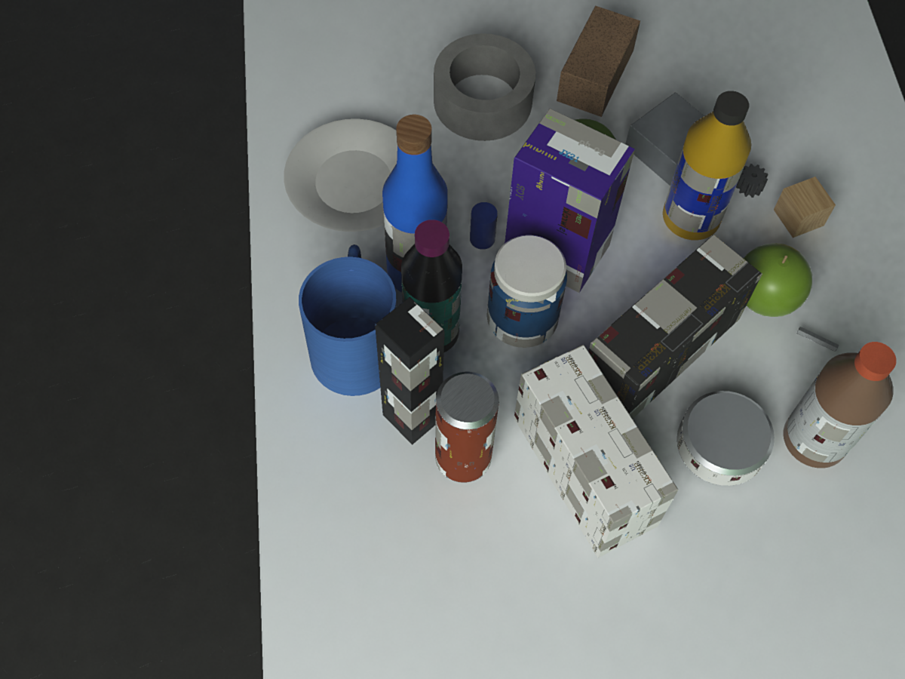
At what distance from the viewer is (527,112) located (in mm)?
1240

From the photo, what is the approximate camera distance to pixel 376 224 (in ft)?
3.828

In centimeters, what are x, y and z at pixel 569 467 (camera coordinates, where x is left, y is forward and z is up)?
(-10.1, 98.7, -11.1)

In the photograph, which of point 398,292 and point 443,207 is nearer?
point 443,207

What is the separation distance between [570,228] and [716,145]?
6.17 inches

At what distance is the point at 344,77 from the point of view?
1278 millimetres

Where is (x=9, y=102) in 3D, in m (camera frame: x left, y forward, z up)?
(0.879, 2.250, 0.471)

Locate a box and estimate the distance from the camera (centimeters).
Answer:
(674, 323), 103.6 centimeters

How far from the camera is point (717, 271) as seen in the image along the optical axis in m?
1.063

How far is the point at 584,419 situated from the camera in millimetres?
981

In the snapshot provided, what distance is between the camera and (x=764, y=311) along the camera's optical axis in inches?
43.75

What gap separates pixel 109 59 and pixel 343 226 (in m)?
1.358

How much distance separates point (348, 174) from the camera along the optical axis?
1.211 meters

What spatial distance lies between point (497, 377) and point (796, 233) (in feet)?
1.170

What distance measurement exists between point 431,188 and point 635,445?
28.8cm

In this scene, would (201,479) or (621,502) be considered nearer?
(621,502)

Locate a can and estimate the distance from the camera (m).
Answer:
(465, 425), 0.939 m

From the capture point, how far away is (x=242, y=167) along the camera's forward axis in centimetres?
218.8

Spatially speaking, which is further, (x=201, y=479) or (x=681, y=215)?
(x=201, y=479)
